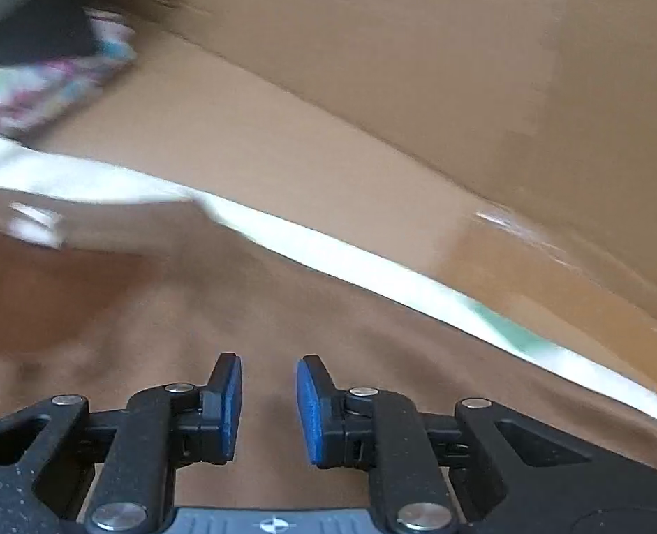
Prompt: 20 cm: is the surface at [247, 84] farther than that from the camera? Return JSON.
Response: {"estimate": true}

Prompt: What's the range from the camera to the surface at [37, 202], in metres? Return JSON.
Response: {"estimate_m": 0.236}

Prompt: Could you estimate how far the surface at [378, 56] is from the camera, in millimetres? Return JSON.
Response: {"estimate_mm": 267}

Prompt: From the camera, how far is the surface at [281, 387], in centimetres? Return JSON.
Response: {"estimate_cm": 17.9}

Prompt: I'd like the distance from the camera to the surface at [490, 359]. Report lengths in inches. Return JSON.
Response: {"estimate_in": 7.1}

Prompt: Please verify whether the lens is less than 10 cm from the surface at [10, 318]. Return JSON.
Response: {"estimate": false}

